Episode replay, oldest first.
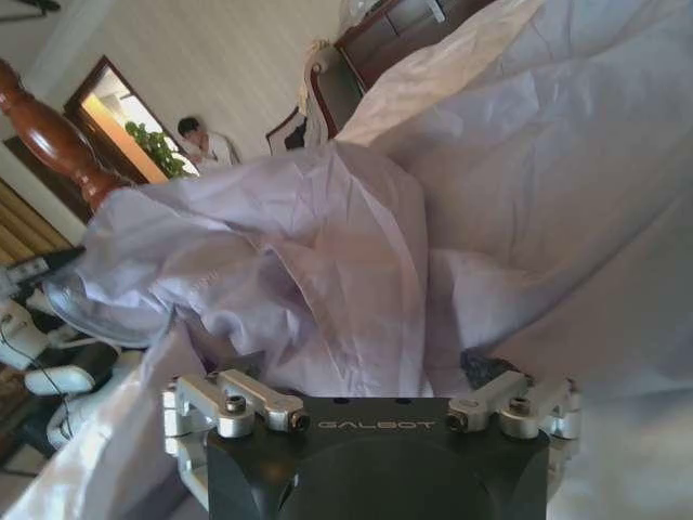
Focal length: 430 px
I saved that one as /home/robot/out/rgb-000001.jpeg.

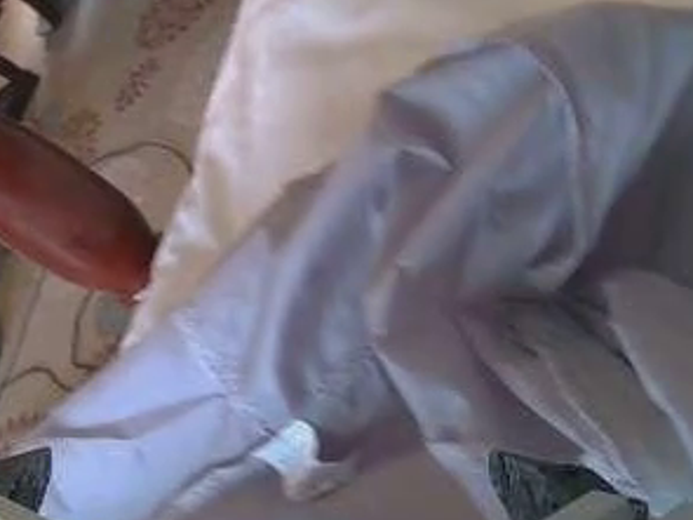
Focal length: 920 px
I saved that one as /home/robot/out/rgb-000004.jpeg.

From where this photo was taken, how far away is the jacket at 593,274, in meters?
Looks like 0.32 metres.

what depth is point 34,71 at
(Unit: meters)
About 3.63 metres from the camera.

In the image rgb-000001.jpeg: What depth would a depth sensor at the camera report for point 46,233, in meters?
4.76 metres from the camera.

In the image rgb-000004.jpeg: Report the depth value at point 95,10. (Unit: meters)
Close to 3.55 metres.

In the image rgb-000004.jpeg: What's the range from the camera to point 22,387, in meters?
Roughly 2.17 metres.

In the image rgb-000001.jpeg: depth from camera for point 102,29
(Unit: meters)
Roughly 3.91 metres.

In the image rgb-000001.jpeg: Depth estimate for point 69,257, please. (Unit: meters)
That's 0.38 metres.

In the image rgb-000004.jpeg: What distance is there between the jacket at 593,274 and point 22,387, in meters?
roughly 2.06 metres

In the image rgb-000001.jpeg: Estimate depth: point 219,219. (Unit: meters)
Somewhere near 0.36 metres.

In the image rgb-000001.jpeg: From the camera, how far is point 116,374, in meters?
2.14 metres.

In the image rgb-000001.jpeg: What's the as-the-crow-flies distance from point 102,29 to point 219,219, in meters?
Around 4.66 metres.

